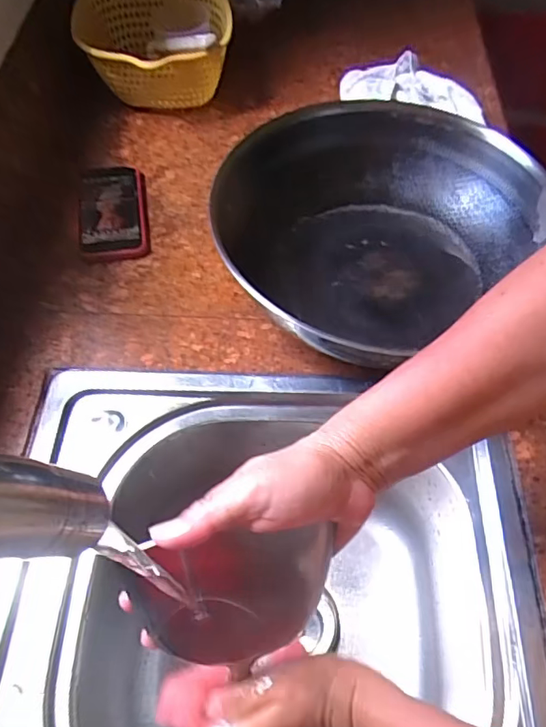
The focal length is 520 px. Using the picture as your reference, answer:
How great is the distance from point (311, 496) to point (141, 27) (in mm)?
703

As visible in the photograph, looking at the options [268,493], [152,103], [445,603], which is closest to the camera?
[268,493]

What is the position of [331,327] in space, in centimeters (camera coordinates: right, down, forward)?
(5.8, -3.1, 50.0)

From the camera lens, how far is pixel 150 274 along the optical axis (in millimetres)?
563

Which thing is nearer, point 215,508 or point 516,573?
point 215,508

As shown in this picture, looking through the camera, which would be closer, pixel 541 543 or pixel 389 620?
pixel 541 543

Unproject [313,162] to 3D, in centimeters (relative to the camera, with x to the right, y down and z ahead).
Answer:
(4.7, -20.4, 58.1)

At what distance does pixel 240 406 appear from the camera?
0.484m

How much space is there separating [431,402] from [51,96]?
22.76 inches

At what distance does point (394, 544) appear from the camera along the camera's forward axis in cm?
54.0

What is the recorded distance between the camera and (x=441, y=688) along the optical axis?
16.99 inches

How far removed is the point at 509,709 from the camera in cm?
32.7

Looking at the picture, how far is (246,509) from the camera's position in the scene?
26.1 cm

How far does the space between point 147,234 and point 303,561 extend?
0.400m

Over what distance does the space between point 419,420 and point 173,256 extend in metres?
0.371

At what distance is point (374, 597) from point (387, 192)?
45.1 centimetres

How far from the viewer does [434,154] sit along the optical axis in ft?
1.903

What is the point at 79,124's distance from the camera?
2.173 ft

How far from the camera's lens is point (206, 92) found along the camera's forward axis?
697mm

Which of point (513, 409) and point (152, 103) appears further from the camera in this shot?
point (152, 103)

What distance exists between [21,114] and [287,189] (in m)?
0.286

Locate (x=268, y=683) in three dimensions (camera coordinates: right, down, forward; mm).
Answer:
(-3, 216, 320)

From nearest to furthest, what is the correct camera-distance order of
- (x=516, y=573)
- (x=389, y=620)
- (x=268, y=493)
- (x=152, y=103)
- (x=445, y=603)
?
(x=268, y=493), (x=516, y=573), (x=445, y=603), (x=389, y=620), (x=152, y=103)
